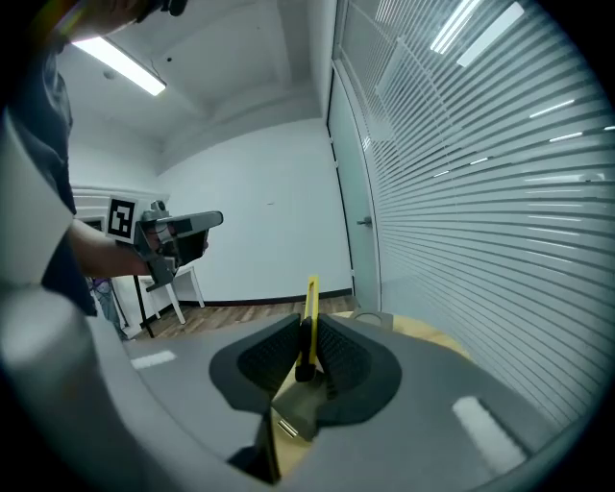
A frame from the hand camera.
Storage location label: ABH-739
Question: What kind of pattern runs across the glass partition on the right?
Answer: It has many thin horizontal stripes, like closed-up blinds.

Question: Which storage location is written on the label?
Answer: ABH-739

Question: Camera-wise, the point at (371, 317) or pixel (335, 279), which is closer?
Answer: The point at (371, 317).

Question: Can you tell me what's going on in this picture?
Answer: A gripper's dark jaws hold a slim yellow object in a white room, while a person on the left holds another handheld device.

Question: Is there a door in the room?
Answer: Yes, there is.

